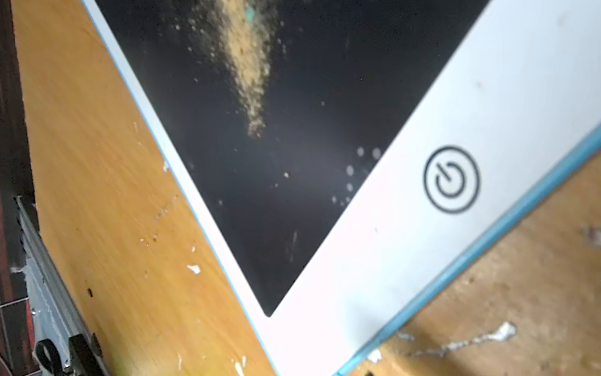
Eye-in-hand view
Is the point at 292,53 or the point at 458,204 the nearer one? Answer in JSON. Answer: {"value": "point at 458,204"}
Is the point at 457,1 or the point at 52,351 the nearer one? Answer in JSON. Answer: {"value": "point at 457,1"}
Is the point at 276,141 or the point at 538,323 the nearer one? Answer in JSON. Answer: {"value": "point at 538,323"}
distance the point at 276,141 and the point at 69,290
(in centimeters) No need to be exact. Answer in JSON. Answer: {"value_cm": 37}
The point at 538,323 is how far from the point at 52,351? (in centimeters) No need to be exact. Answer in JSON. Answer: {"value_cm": 42}
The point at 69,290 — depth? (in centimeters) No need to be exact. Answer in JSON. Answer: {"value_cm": 41}
